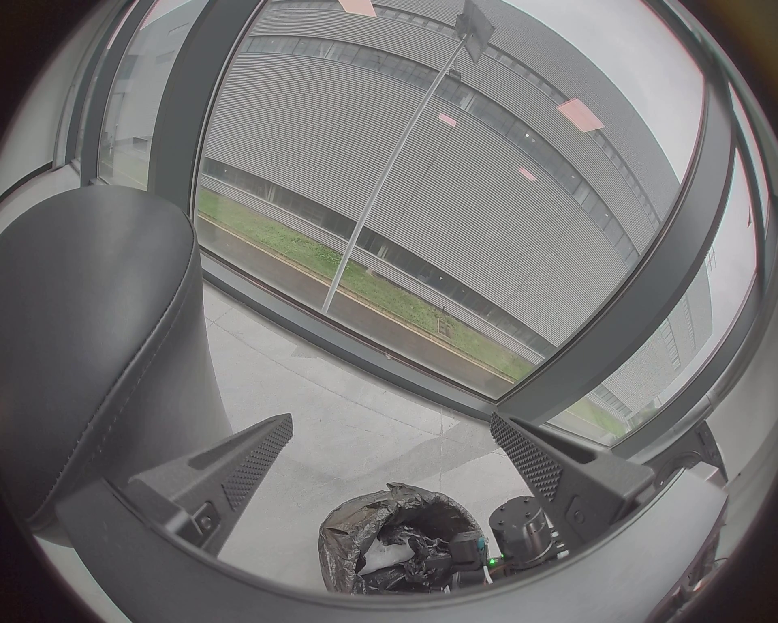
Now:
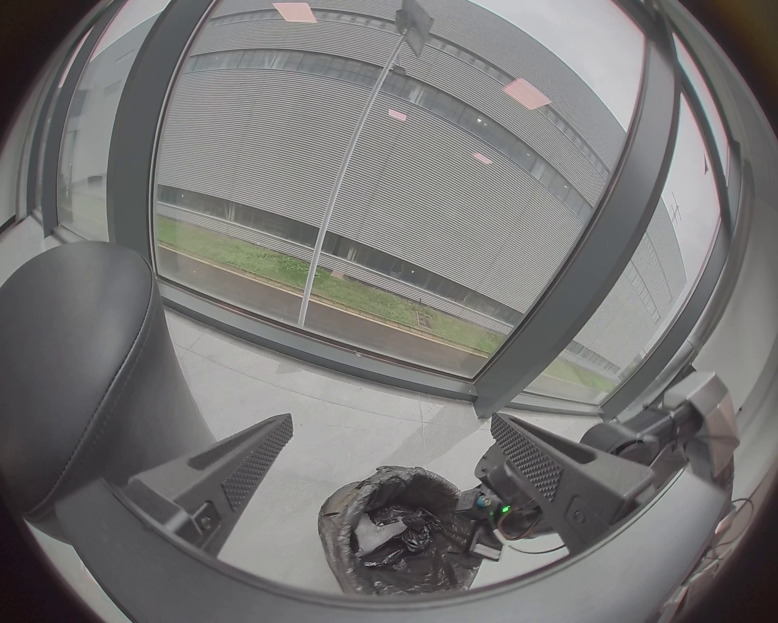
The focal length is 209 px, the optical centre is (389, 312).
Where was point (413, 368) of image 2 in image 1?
[441, 379]
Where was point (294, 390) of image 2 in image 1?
[318, 383]
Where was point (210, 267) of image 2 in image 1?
[249, 241]
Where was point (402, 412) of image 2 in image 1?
[423, 423]
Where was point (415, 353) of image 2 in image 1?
[446, 364]
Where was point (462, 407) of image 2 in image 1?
[482, 427]
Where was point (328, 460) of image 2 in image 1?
[343, 462]
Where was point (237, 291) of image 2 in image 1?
[274, 270]
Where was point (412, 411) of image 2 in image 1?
[433, 423]
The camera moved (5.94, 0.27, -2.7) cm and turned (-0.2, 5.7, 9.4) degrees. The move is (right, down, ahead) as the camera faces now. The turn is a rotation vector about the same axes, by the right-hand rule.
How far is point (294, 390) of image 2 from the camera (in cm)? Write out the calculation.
Same point in image 1: (318, 383)
Lens distortion: too large to triangulate
Depth by eye ≈ 55.3 cm
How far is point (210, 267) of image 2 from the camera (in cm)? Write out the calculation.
Same point in image 1: (249, 241)
Lens distortion: too large to triangulate
Depth by eye ≈ 55.3 cm
